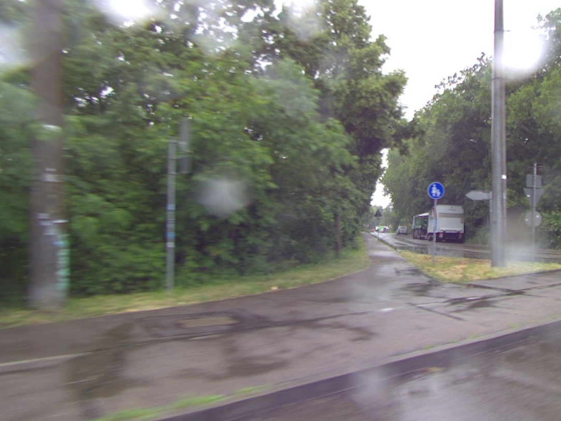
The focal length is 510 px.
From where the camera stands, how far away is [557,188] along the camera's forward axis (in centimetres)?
3310

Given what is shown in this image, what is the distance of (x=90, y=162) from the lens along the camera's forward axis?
444 inches

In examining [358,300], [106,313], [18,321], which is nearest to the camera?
[18,321]

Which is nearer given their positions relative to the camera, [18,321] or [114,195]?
[18,321]

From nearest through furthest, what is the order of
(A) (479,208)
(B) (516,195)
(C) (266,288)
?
(C) (266,288)
(B) (516,195)
(A) (479,208)

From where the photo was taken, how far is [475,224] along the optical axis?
1792 inches

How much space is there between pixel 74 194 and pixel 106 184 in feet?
4.06

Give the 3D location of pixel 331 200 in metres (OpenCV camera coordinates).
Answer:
(1.71, -0.30, 16.89)

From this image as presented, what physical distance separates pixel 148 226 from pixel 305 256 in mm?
7557

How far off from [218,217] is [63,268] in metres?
3.13

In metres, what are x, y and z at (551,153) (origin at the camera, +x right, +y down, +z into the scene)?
(19.95, -4.13, 35.46)

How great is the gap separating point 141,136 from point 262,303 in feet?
16.9

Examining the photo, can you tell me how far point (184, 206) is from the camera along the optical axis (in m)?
11.0

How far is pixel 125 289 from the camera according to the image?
34.2 ft

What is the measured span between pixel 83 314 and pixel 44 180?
6.96 ft

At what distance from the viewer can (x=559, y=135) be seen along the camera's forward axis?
110 ft

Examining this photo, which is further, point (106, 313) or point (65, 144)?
point (65, 144)

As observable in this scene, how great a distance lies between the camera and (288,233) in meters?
18.8

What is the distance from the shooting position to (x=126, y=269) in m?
10.2

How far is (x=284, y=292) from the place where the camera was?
1022 cm

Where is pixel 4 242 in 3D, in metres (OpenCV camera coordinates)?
(-4.65, 0.54, 9.55)

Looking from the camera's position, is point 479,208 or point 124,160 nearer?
point 124,160

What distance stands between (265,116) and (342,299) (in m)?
5.02
